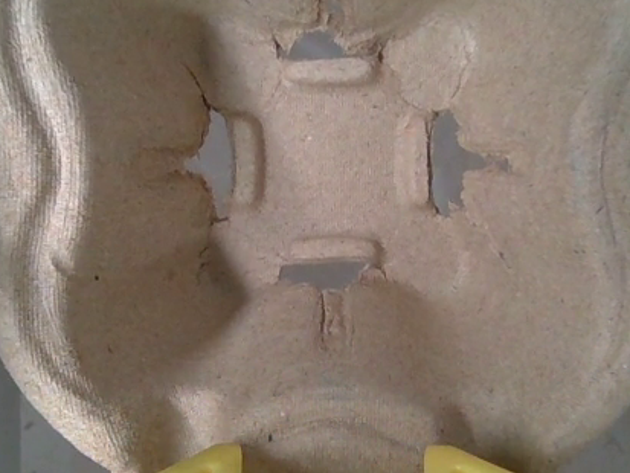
* **point [102, 231] vs the brown pulp cup carrier @ [331, 186] closest:** point [102, 231]
* **sensor-to-point [368, 180] distance:** 11.4 cm
* **depth to point [135, 402]:** 9.3 cm
* **point [469, 339] range from camera:** 10.3 cm
* **sensor-to-point [305, 35] distance:** 11.0 cm
* **point [360, 92] z-depth:** 11.2 cm
* **3D dist the brown pulp cup carrier @ [331, 186] to point [360, 92]:** 1.8 cm
